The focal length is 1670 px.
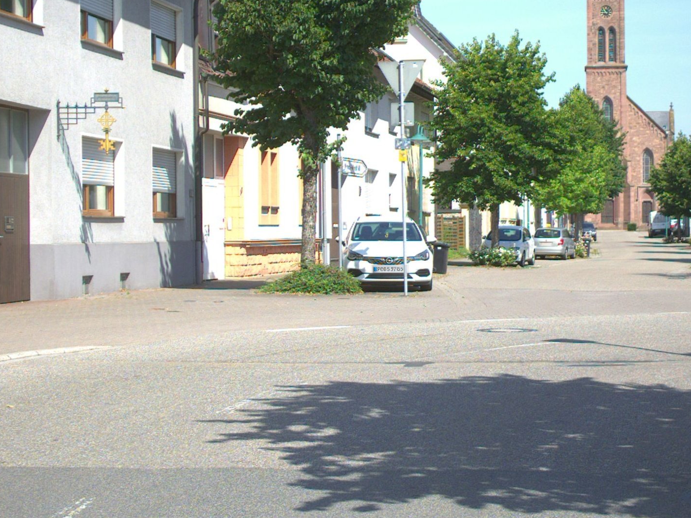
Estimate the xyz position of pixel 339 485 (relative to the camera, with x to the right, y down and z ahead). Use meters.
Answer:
(-0.04, 1.30, 9.63)

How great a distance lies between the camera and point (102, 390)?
1471 centimetres

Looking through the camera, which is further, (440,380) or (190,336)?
(190,336)

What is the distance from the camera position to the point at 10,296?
26397 millimetres

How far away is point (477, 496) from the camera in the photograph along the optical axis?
909cm

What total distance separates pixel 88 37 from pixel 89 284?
4.20 metres

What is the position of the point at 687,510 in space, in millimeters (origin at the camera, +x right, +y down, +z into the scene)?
(1795, 1314, 8738)

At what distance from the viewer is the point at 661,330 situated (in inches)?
832

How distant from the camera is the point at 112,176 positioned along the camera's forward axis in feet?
100

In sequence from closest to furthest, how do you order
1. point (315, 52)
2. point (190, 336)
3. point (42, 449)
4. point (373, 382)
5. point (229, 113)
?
1. point (42, 449)
2. point (373, 382)
3. point (190, 336)
4. point (315, 52)
5. point (229, 113)

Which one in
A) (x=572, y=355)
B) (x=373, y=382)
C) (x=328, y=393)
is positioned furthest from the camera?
(x=572, y=355)

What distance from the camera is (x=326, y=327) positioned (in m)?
21.9

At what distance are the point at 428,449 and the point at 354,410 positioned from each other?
2.10 m

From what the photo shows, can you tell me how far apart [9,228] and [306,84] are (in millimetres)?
6816

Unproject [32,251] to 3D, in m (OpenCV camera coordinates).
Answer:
(-5.08, -0.12, 27.27)

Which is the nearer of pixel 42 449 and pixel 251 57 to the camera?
pixel 42 449

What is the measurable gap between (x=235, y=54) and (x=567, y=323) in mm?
11999

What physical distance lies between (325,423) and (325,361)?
5011 millimetres

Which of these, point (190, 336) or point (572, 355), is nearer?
point (572, 355)

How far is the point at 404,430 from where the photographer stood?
11.9m

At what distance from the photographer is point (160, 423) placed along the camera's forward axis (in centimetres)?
1237

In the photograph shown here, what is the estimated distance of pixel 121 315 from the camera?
2406 cm

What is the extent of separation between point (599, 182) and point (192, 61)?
46604mm
